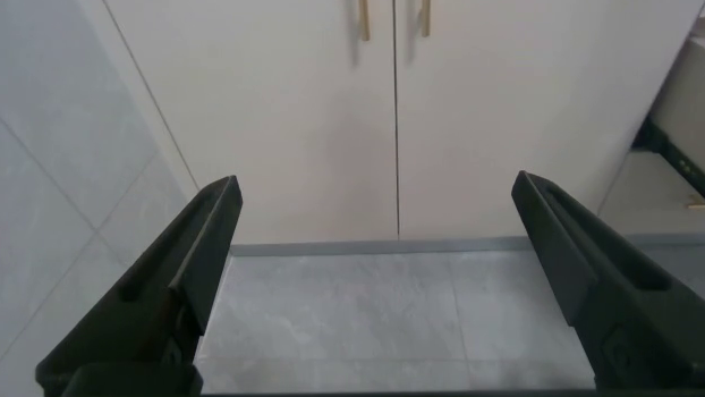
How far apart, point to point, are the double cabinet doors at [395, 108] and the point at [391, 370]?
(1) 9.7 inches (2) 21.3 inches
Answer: 2
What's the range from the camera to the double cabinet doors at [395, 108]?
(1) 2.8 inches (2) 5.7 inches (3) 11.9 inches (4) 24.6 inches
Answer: 4
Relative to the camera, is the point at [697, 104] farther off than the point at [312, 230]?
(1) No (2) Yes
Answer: 1
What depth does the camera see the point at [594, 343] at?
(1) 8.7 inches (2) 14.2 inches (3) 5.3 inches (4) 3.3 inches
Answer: 4
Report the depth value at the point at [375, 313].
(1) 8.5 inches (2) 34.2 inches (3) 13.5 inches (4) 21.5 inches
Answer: 2
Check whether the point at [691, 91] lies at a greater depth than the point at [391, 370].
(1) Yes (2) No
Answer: 2
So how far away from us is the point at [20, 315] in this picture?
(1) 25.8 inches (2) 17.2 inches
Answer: 2
